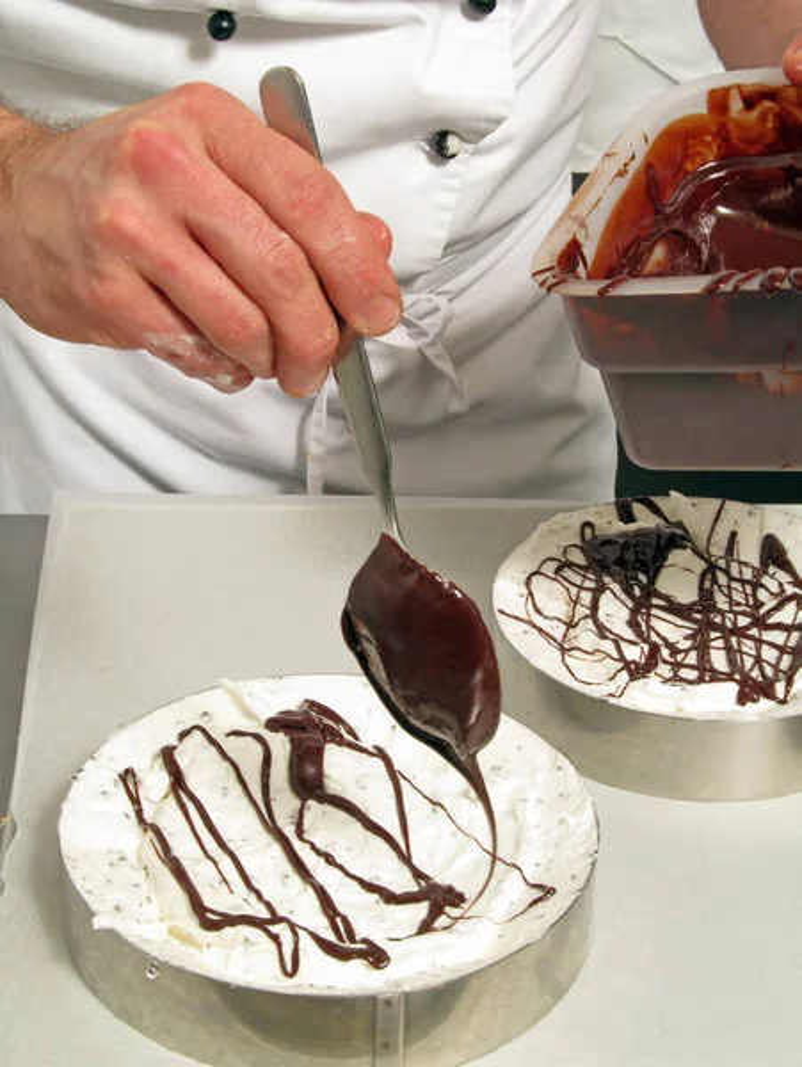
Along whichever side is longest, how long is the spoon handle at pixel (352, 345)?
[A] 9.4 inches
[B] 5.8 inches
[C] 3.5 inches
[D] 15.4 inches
B
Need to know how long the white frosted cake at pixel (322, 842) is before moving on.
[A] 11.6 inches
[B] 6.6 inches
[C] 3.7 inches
B
